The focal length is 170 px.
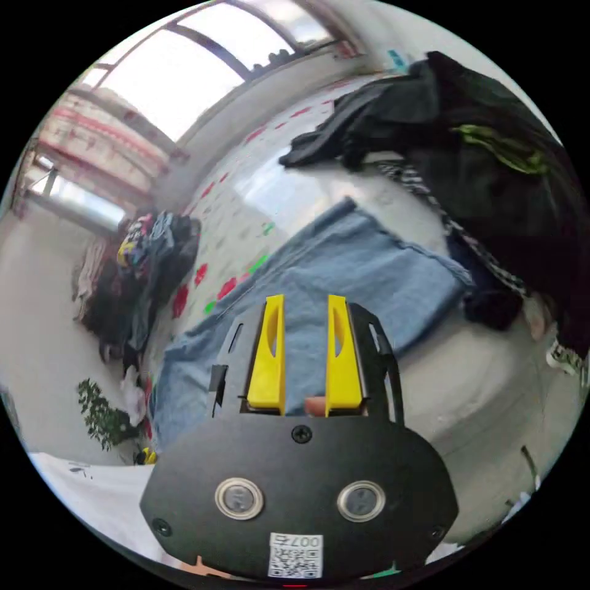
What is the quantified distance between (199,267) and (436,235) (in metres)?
0.701

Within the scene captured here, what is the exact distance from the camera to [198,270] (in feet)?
1.925

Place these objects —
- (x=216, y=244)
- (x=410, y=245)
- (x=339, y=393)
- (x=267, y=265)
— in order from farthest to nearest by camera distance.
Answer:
(x=216, y=244)
(x=267, y=265)
(x=410, y=245)
(x=339, y=393)

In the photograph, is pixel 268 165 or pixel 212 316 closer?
pixel 212 316

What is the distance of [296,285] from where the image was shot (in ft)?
1.040

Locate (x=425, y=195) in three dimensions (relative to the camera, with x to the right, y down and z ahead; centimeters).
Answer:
(24.1, -19.6, 23.0)

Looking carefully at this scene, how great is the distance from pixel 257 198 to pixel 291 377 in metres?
0.541

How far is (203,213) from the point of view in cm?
79.9

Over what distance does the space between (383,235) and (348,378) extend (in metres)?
0.272

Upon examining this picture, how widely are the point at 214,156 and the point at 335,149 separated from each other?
5.210 ft

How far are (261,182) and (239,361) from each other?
2.206ft

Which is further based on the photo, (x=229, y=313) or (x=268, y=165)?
(x=268, y=165)

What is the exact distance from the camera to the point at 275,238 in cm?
39.4

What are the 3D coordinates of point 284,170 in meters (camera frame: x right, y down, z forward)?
(-0.039, -0.449, 0.495)

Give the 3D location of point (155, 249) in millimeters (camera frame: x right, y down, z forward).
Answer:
(-530, -198, 513)

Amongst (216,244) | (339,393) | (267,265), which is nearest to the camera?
(339,393)

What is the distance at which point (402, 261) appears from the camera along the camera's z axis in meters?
0.232

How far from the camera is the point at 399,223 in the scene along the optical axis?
248 mm

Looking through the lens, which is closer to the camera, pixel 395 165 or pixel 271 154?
pixel 395 165

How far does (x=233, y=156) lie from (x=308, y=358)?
4.711 ft

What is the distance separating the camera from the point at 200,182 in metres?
1.205

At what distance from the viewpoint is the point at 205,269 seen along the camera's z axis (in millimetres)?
554

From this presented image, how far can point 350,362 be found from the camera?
73 mm
